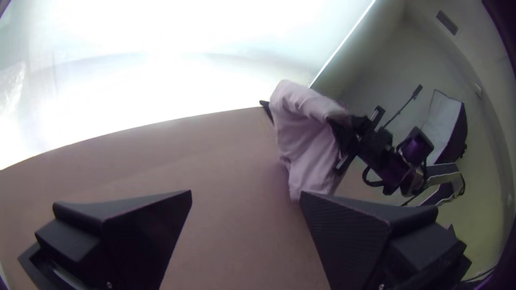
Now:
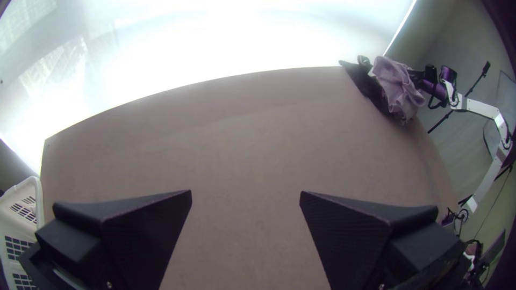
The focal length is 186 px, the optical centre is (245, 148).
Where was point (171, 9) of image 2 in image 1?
[106, 50]
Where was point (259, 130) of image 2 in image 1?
[179, 180]
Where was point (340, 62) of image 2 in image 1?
[261, 102]
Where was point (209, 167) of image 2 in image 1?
hidden
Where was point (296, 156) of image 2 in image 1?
[214, 202]
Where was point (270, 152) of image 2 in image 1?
hidden
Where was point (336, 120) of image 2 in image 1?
[252, 164]
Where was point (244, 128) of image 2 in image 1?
[166, 178]
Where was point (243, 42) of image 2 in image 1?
[169, 86]
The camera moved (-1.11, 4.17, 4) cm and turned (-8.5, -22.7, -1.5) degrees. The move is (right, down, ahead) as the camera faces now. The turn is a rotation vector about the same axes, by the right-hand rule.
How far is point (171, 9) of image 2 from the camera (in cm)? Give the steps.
Same point in image 1: (106, 50)
Lens distortion: too large to triangulate
Depth ≈ 30.9 cm
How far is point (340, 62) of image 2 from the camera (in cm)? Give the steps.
Same point in image 1: (261, 102)
Lens distortion: too large to triangulate
Depth ≈ 54.4 cm
